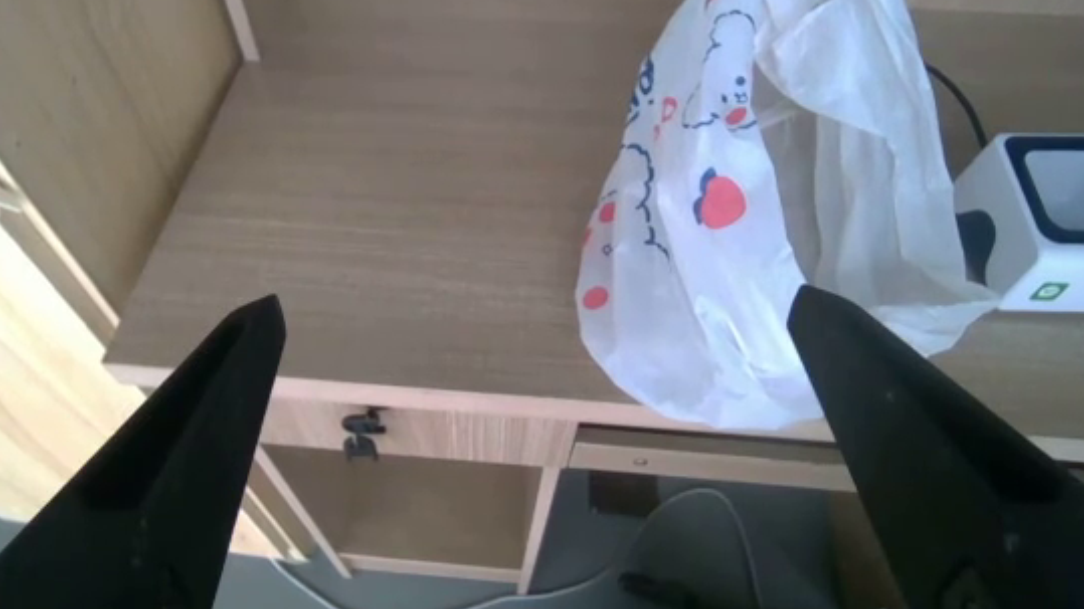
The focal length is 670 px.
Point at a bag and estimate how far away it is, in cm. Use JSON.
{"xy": [735, 189], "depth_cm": 33.6}
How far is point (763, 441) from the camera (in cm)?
51.2
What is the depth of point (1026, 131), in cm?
58.0
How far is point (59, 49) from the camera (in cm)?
41.0
